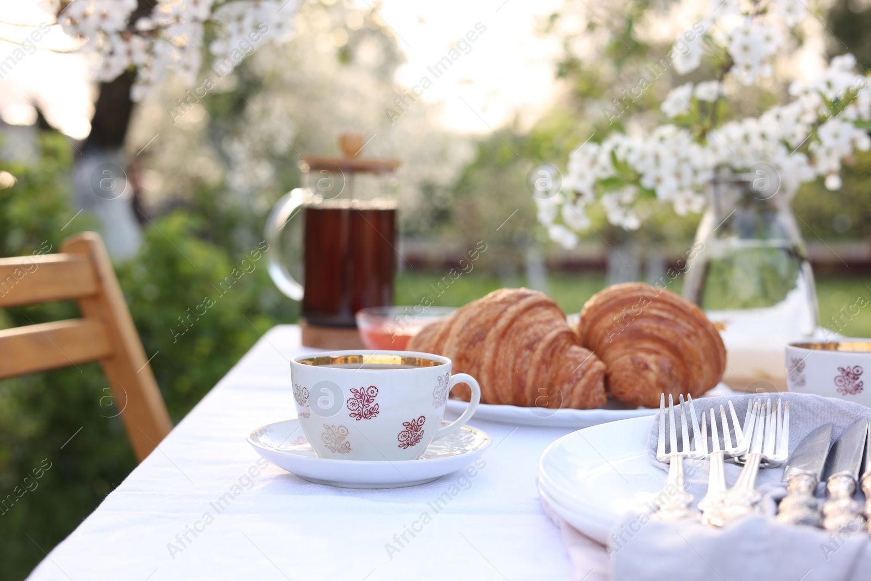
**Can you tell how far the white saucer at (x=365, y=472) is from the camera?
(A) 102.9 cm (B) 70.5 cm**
B

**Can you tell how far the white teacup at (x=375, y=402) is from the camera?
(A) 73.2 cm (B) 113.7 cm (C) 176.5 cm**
A

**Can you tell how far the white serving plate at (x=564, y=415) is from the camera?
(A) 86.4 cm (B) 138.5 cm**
A

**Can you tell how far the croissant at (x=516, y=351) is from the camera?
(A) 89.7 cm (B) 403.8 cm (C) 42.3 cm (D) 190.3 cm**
A

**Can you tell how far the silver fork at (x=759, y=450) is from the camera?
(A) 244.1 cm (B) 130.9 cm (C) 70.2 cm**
C

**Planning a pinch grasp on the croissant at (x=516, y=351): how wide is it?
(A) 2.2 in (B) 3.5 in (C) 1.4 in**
B

